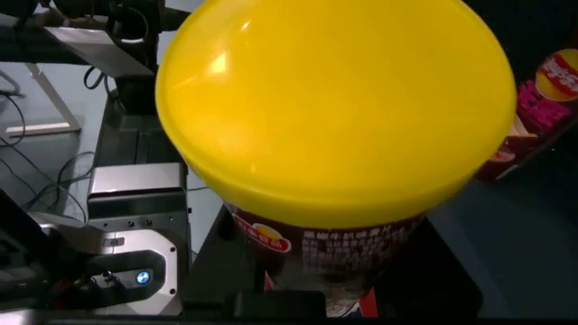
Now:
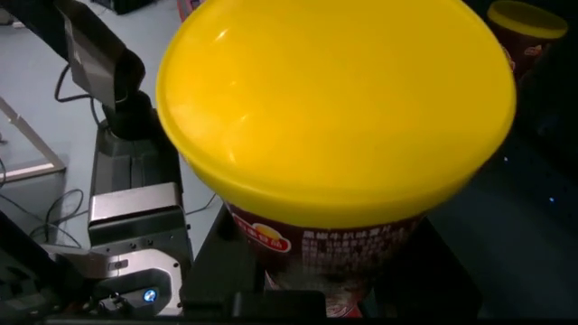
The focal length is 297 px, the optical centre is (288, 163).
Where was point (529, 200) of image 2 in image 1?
[563, 235]
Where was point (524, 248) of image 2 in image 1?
[551, 289]
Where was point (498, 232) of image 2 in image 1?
[523, 266]
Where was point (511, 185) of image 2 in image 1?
[544, 215]
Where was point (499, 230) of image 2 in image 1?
[525, 265]
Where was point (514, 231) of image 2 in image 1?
[541, 268]
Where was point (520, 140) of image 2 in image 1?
[564, 167]
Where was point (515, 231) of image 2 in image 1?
[542, 268]
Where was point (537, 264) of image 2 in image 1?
[565, 310]
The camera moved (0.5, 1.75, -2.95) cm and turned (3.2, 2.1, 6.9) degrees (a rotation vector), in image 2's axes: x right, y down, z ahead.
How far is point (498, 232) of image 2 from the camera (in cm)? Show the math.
Same point in image 1: (523, 266)
Lens distortion: small
With the camera's turn undone = (523, 266) rotated by (-3.2, -2.1, -6.9) degrees = (521, 253)
Shift in x = 521 - 498 = 23 px
Pixels from centre = 521 - 288 = 233 px
Depth = (focal length · move right - pixels from centre · move ahead) / shift = (297 · 0.5 - 233 · (-2.95)) / 23 = (148.5 - (-687.35)) / 23 = 835.85 / 23 = 36.3 cm
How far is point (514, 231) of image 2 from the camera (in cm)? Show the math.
Same point in image 1: (541, 268)
Lens distortion: small
With the camera's turn undone = (541, 268) rotated by (-3.2, -2.1, -6.9) degrees = (539, 253)
Shift in x = 539 - 514 = 25 px
Pixels from centre = 539 - 288 = 251 px
Depth = (focal length · move right - pixels from centre · move ahead) / shift = (297 · 0.5 - 251 · (-2.95)) / 25 = (148.5 - (-740.45)) / 25 = 888.95 / 25 = 35.6 cm
